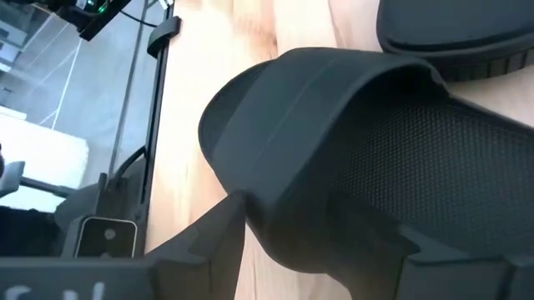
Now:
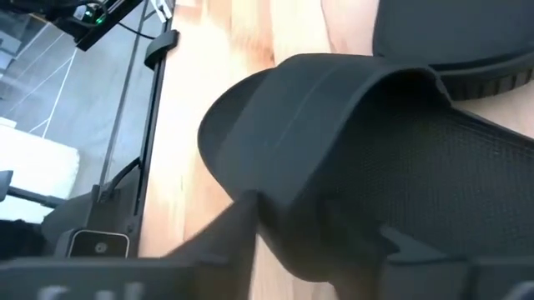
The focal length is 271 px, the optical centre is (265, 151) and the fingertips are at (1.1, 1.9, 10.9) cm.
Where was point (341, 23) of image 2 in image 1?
[346, 5]
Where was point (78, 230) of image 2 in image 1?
[87, 217]
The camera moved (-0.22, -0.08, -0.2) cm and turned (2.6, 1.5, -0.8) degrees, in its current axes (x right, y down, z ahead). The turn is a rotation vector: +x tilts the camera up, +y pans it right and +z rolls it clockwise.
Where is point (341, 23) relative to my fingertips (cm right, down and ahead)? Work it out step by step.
In image 1: (346, 5)
Lens distortion: small
Without the rotation = (346, 5) rotated by (-2.6, -1.5, 0.8) degrees = (338, 23)
Shift in x = 338 − 341 = -3 px, too small to triangulate
Depth by eye ≈ 18.6 cm
Right of the camera = (x − centre x) × depth / focal length = (341 − 265) × 18.6 / 271 = 5.2 cm
Down from the camera = (y − centre y) × depth / focal length = (23 − 151) × 18.6 / 271 = -8.8 cm
From the fingertips = (right, down, depth) − fingertips = (5.2, -8.8, 18.6) − (1.1, 1.9, 10.9) = (4.1, -10.7, 7.7) cm
Would closing now pinch that exact spot? no
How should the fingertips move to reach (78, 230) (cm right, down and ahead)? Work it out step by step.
In image 1: (87, 217)
Lens distortion: small
Without the rotation = (87, 217) rotated by (-2.6, -1.5, 0.8) degrees = (73, 229)
Shift in x = 73 − 78 = -5 px, too small to triangulate
Depth by eye ≈ 21.7 cm
Right of the camera = (x − centre x) × depth / focal length = (78 − 265) × 21.7 / 271 = -15.0 cm
Down from the camera = (y − centre y) × depth / focal length = (230 − 151) × 21.7 / 271 = 6.3 cm
From the fingertips = (right, down, depth) − fingertips = (-15.0, 6.3, 21.7) − (1.1, 1.9, 10.9) = (-16.1, 4.4, 10.8) cm
Would closing now pinch that exact spot? no
